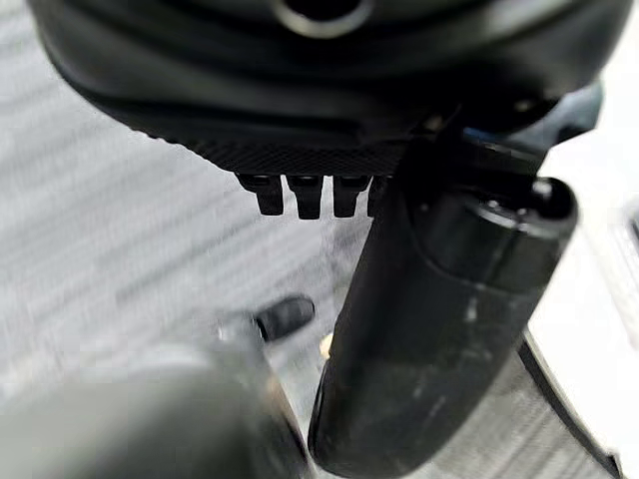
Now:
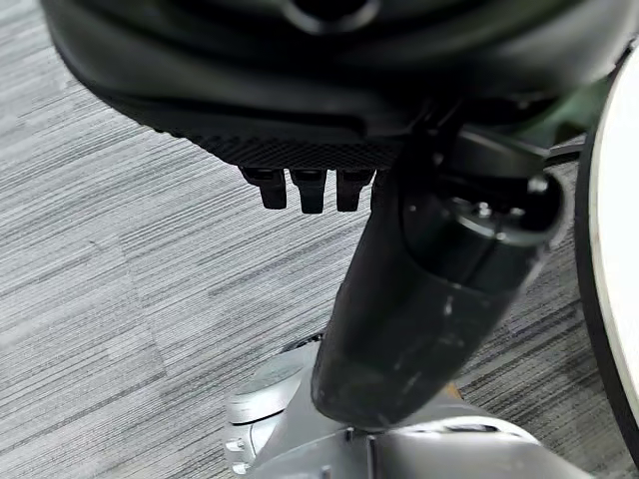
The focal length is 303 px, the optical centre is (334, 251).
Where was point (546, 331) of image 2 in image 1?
hidden
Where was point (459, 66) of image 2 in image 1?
on the gripper
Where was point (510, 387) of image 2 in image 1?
hidden
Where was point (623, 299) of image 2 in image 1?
hidden
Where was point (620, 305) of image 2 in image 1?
hidden
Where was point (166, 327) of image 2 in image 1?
[75, 347]
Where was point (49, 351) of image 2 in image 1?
out of view
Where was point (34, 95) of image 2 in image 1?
out of view
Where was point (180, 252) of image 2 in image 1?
[78, 260]
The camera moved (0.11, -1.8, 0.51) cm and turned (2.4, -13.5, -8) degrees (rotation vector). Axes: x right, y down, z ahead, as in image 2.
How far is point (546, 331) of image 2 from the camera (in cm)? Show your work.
In image 1: hidden, so can't triangulate
Estimated depth ≈ 58.2 cm
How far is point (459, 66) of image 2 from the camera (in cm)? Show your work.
In image 1: it moves with the camera, so can't triangulate
Estimated depth ≈ 4.3 cm
